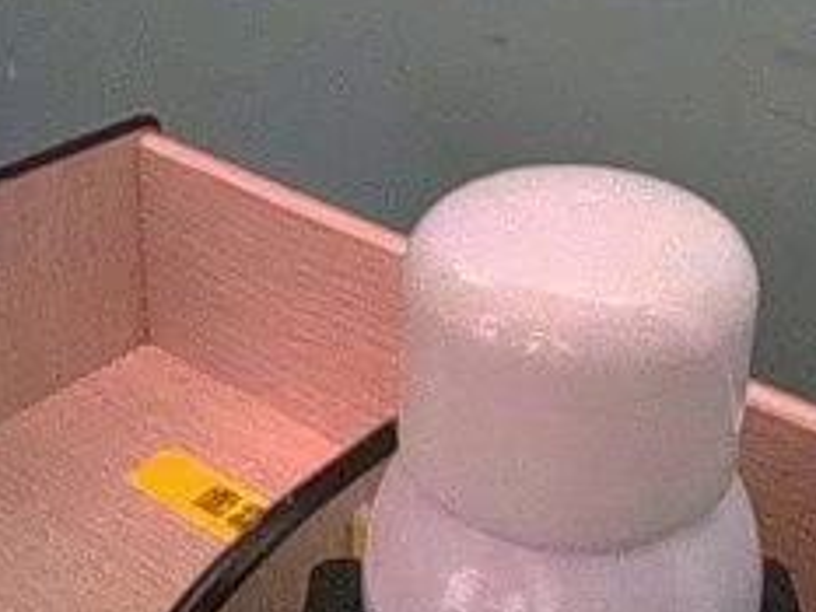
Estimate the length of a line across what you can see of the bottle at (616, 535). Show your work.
Physical size ≈ 3.8 cm
Edges: (368, 539), (757, 534)
Size in the image = √((757 - 368)² + (539 - 534)²) = 389 px
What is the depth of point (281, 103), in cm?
40.4
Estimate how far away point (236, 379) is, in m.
0.31
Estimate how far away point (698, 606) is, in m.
0.13
